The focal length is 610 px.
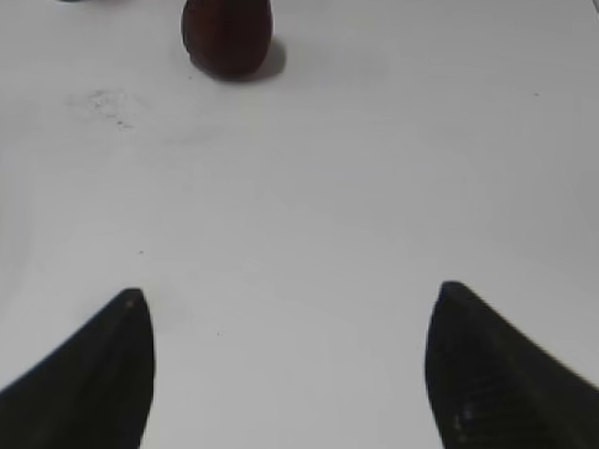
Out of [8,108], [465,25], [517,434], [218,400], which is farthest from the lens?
[465,25]

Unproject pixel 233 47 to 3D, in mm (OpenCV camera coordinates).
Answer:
(-48, -129, 440)

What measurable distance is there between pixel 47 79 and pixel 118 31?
0.075 m

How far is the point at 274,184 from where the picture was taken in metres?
0.397

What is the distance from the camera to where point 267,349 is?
0.326 metres

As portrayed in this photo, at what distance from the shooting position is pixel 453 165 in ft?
1.343

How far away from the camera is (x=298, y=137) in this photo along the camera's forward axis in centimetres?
42.4

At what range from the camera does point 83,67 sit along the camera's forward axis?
1.543ft

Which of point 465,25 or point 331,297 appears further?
point 465,25

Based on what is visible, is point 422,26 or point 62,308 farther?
point 422,26

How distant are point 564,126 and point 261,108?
21.9 cm

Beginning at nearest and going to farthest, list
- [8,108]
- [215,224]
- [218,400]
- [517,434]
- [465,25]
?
[517,434], [218,400], [215,224], [8,108], [465,25]

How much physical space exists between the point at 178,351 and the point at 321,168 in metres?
0.154

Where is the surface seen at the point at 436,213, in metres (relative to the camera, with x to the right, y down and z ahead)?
(0.086, -0.007, 0.383)

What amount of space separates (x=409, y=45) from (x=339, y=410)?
31.0cm

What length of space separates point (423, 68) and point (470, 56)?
0.141 ft

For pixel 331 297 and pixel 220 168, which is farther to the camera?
pixel 220 168

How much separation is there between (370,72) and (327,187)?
0.411 feet

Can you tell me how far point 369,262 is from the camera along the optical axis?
1.179ft

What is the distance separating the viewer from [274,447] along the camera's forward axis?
295mm

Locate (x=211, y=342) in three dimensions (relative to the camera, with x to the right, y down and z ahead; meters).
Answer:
(-0.048, 0.063, 0.329)

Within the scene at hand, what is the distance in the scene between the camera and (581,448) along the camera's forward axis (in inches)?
2.69

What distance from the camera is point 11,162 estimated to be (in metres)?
0.409
